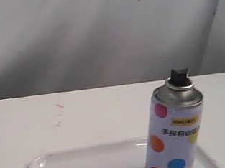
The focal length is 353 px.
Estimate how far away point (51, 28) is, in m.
0.806
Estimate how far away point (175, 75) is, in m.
0.421
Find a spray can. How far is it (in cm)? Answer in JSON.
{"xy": [175, 143], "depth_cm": 43.5}
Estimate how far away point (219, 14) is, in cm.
85.7
